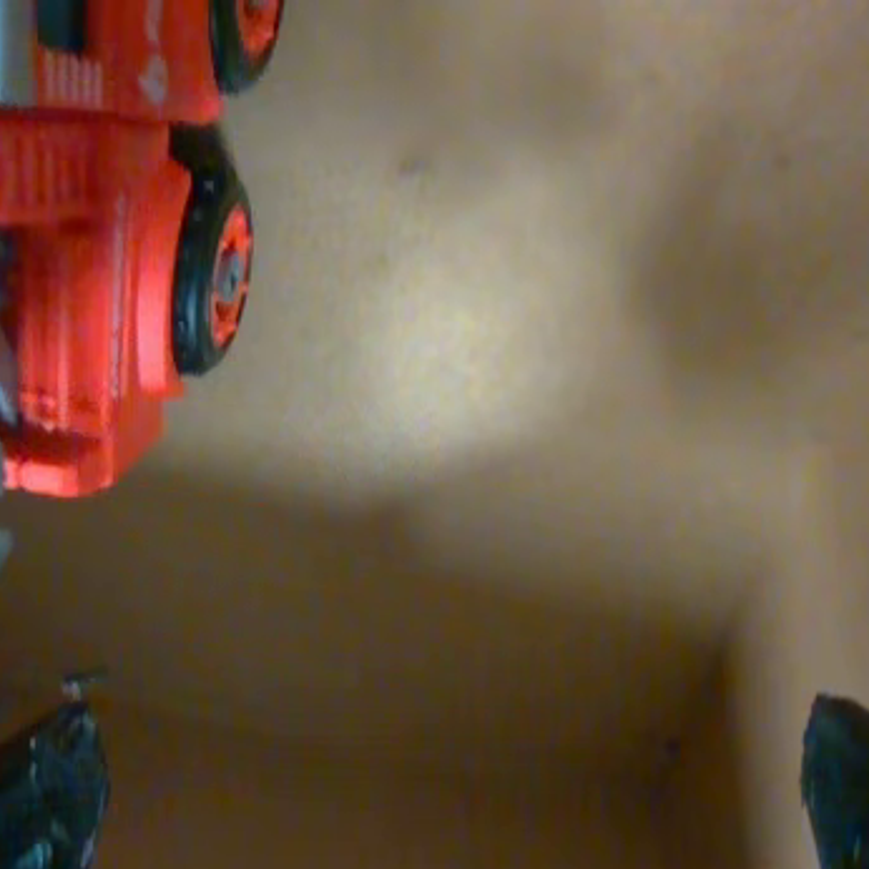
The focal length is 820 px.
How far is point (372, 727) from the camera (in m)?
0.190
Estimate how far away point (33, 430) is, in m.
0.103
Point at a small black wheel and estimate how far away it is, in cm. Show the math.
Location: (219, 229)
Edge pixels: (203, 372), (223, 157)
Size in the image = sqrt((223 - 203)^2 + (372 - 157)^2) = 216 px
Real size ≈ 3.3 cm
Distance from the camera = focal length * real size / size in the image = 820 * 3.3 / 216 = 12.5 cm
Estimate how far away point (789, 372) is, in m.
0.154
